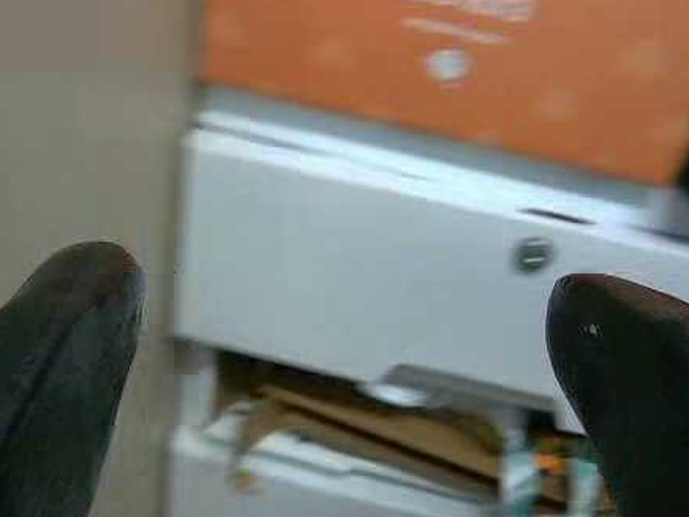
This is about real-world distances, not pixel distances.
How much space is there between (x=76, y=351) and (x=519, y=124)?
12.06 inches

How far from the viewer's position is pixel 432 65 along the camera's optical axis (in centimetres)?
33.0

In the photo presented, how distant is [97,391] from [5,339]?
0.052 ft

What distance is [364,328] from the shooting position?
411 millimetres

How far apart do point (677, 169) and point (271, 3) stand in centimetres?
22.7

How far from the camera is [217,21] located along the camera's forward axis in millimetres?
331

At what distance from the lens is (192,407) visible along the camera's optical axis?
1.685 ft

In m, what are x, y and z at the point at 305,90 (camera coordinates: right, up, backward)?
(-0.021, 0.090, -0.347)

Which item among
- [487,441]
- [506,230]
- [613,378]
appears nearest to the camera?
[613,378]

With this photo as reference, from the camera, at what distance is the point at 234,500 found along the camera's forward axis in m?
0.54

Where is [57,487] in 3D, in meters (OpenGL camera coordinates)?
(-0.031, -0.025, -0.069)

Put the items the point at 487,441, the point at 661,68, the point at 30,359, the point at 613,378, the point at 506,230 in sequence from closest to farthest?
the point at 30,359 < the point at 613,378 < the point at 661,68 < the point at 506,230 < the point at 487,441

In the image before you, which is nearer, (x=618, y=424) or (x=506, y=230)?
(x=618, y=424)

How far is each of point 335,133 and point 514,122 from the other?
3.79 inches

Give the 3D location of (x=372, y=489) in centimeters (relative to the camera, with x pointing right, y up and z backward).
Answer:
(2.2, -18.6, -52.4)

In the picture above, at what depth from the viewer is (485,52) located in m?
0.32

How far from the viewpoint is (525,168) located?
0.36 m

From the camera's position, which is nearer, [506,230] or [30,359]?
[30,359]

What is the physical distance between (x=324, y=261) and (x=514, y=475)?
0.23 metres

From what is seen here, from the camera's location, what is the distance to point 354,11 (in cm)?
32.0

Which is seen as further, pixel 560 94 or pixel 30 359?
pixel 560 94

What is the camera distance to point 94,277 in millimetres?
83

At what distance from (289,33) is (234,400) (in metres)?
0.30
